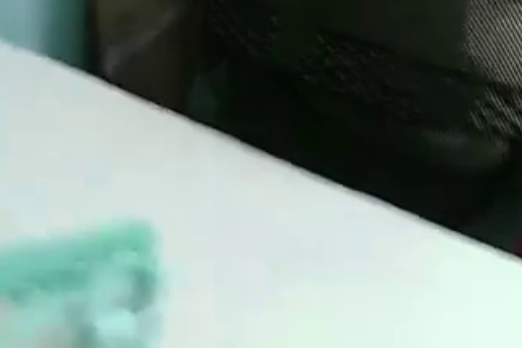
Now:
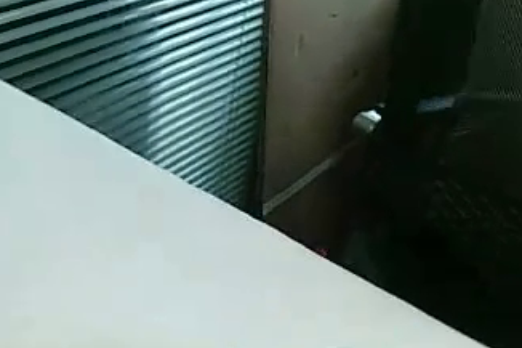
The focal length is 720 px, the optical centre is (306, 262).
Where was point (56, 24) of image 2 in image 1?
out of view
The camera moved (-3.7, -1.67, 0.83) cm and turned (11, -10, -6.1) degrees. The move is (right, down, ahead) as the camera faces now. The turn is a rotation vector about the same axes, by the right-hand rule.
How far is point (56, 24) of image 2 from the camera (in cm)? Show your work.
Match in image 1: out of view, so can't triangulate
Estimated depth ≈ 88.8 cm
